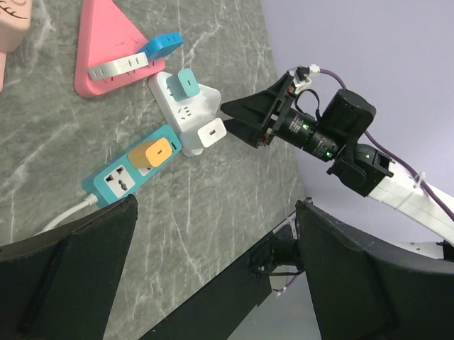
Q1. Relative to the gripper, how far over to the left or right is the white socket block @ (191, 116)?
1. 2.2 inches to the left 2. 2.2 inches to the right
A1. 1

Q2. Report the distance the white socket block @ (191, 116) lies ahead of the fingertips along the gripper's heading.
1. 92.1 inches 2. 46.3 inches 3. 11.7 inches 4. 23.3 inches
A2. 3

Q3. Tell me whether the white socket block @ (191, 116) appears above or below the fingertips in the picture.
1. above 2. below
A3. 1

